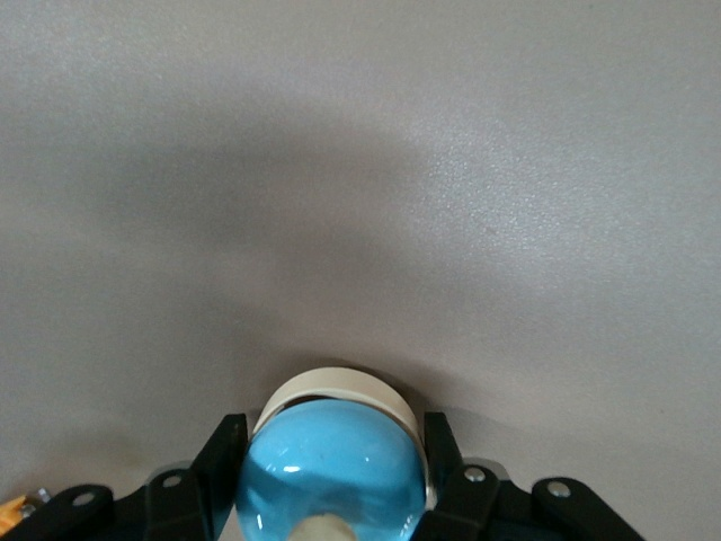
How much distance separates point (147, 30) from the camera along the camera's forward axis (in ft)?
0.44

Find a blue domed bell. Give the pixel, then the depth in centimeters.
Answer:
(331, 473), 11.8 centimeters

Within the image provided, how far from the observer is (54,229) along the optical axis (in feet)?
0.48

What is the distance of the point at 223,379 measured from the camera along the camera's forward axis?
0.16 m

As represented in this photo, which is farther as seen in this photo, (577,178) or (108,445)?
(108,445)

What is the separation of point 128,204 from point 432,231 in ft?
0.33

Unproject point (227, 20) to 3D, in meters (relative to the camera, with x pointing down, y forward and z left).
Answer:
(-0.077, 0.133, 0.042)

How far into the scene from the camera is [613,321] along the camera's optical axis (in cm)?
15.0

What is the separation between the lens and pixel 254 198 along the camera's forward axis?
0.14 metres

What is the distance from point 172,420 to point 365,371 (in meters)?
0.07

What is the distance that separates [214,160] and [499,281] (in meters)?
0.10

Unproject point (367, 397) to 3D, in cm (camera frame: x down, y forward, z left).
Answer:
(3.9, 13.6, -0.1)

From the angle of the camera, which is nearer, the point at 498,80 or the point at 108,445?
the point at 498,80

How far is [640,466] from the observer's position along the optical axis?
0.16 m

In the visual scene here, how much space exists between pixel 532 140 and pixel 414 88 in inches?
1.62

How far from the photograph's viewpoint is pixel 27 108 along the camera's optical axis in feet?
0.45

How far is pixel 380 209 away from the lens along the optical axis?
14.3 centimetres
